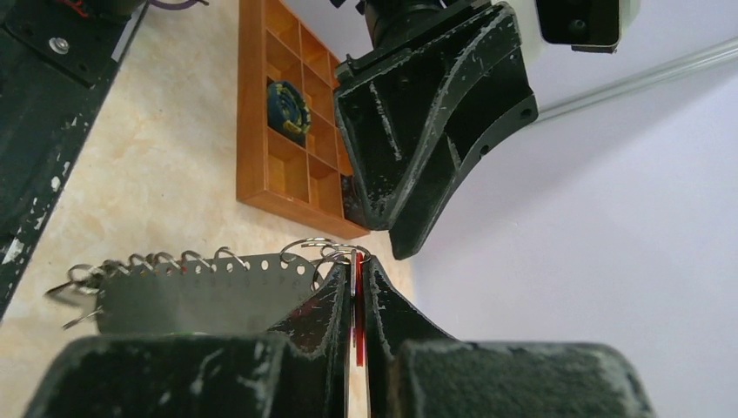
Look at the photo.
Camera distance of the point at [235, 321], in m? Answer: around 0.162 m
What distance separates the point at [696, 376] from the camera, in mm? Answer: around 609 mm
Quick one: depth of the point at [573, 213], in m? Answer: around 0.811 m
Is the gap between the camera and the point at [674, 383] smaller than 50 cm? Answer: no
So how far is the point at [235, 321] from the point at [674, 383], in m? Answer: around 0.764 m
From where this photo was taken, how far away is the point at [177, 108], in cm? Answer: around 42.4 cm
